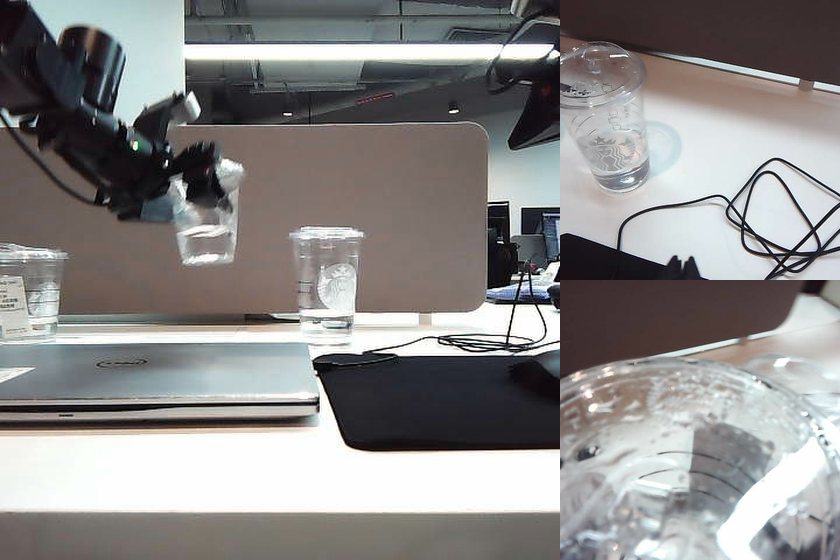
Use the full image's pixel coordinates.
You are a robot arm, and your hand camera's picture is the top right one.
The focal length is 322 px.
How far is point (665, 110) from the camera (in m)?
0.482
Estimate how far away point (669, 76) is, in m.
0.541
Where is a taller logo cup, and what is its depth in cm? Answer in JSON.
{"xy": [604, 117], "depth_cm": 28.7}
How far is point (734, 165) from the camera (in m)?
0.410
